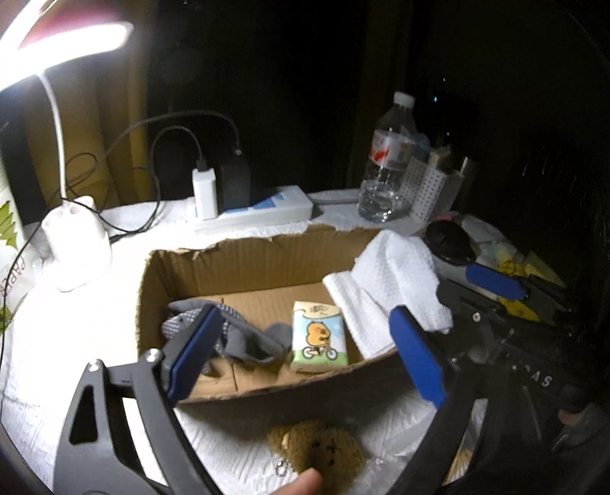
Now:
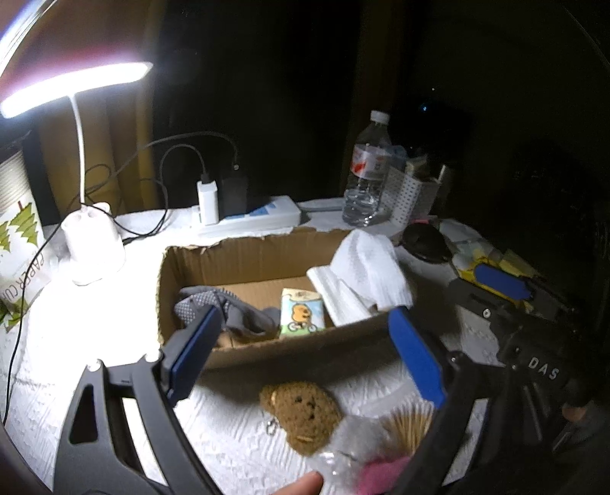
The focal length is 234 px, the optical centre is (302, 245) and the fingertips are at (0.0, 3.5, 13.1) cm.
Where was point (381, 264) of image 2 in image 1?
[416, 274]
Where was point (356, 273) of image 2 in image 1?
[385, 284]
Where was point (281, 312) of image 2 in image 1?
[292, 332]
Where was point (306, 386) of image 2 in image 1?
[325, 427]
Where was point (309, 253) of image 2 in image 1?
[325, 257]
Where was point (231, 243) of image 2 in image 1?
[231, 246]
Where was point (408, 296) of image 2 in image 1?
[447, 316]
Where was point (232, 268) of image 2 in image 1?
[232, 274]
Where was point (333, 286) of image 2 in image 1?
[354, 296]
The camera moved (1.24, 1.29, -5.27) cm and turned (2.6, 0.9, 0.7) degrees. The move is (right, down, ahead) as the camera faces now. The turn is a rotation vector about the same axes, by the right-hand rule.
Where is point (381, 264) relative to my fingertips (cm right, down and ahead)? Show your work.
Same point in image 1: (416, 274)
Lens distortion: too large to triangulate
Depth by eye ≈ 23.4 cm
Right of the camera ≈ 8.2 cm
Down from the camera ≈ 1.9 cm
From the fingertips = (right, down, depth) - fingertips = (8.2, 1.9, 23.4) - (0.0, 3.5, 13.1) = (8.2, -1.6, 10.3) cm
Between the fingers? no
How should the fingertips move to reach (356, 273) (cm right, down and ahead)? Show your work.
Same point in image 1: (385, 284)
Lens distortion: too large to triangulate
Depth by eye ≈ 24.5 cm
Right of the camera = (x - centre x) · depth / focal length = (356 - 302) · 24.5 / 234 = 5.7 cm
Down from the camera = (y - centre y) · depth / focal length = (273 - 245) · 24.5 / 234 = 2.9 cm
From the fingertips = (right, down, depth) - fingertips = (5.7, 2.9, 24.5) - (0.0, 3.5, 13.1) = (5.7, -0.6, 11.4) cm
Between the fingers? no
